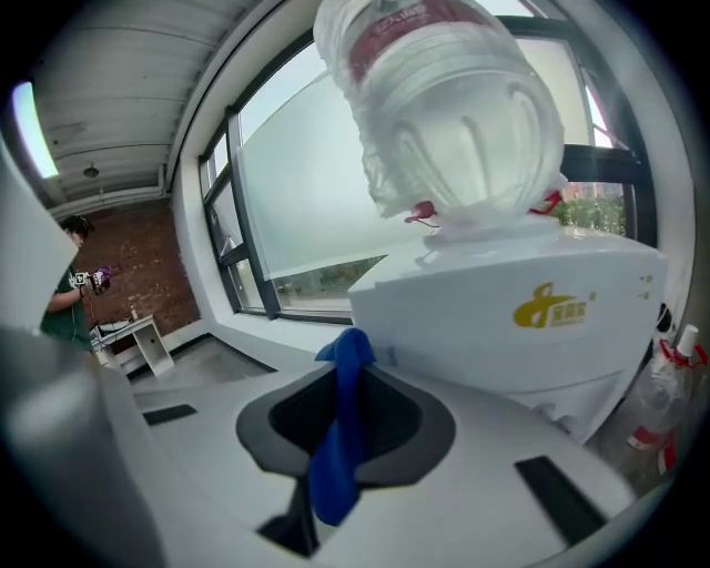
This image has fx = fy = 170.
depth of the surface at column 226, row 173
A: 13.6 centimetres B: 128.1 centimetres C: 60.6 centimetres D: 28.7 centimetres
B: 128.1 centimetres

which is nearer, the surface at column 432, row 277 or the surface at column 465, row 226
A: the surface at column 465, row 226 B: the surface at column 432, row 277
B: the surface at column 432, row 277

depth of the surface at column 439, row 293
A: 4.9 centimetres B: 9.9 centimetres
B: 9.9 centimetres

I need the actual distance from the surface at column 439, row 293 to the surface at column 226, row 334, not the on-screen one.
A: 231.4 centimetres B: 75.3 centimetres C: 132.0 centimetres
A: 231.4 centimetres

